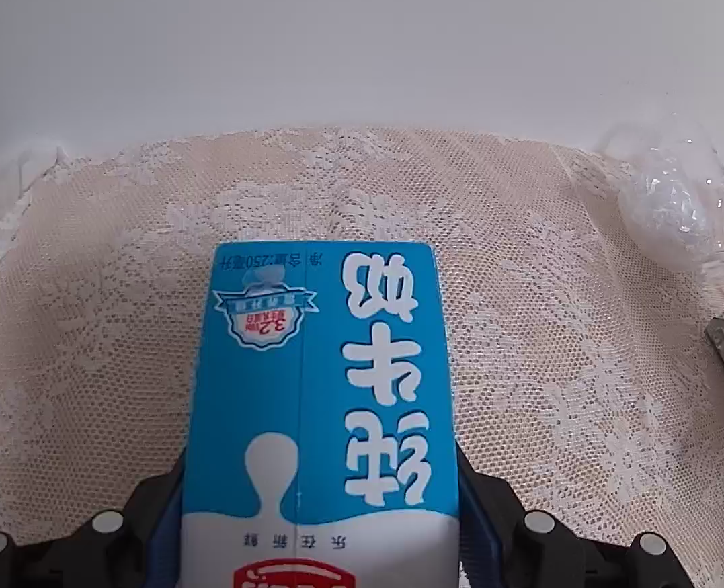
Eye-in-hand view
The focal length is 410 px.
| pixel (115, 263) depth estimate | 148 mm. |
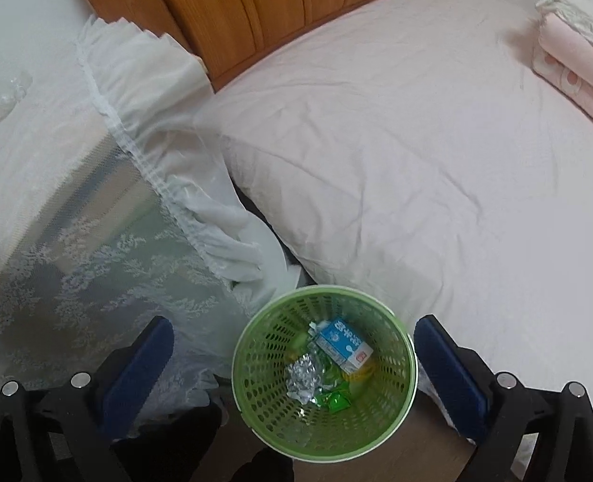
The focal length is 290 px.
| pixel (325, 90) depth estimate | 591 mm. |
